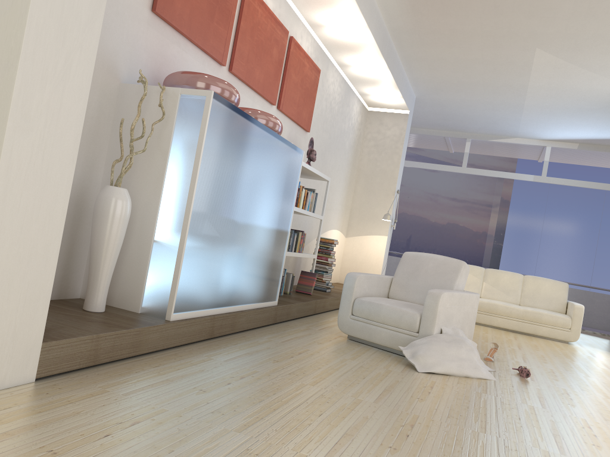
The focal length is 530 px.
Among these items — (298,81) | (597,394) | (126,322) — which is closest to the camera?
(126,322)

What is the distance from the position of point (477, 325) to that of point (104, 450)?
6825 millimetres

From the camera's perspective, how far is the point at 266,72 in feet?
17.1

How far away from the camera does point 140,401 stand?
2.18m

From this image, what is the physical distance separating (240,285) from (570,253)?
27.8 feet

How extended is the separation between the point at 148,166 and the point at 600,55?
5.72 metres

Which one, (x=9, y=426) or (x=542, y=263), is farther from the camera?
(x=542, y=263)

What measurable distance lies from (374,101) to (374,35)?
2576 millimetres

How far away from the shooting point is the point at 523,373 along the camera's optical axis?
4230mm

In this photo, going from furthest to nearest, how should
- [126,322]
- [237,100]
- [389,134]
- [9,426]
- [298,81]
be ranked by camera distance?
[389,134] → [298,81] → [237,100] → [126,322] → [9,426]

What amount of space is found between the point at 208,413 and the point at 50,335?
0.79 m

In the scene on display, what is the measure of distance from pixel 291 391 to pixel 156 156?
1622 mm

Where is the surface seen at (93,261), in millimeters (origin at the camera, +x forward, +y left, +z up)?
(2979, 1194, -186)

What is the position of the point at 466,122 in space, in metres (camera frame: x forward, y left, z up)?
(10.23, -3.13, 2.06)

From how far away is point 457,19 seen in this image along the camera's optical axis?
239 inches

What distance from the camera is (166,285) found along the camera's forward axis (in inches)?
124

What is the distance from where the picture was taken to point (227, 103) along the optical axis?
3336 mm

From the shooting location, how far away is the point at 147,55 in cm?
358

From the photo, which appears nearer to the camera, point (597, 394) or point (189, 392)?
point (189, 392)

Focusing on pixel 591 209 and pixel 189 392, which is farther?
pixel 591 209

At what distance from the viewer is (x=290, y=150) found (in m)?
4.42

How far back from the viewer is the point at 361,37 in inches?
244

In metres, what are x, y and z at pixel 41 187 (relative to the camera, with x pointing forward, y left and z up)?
(2.06, 1.03, 0.16)
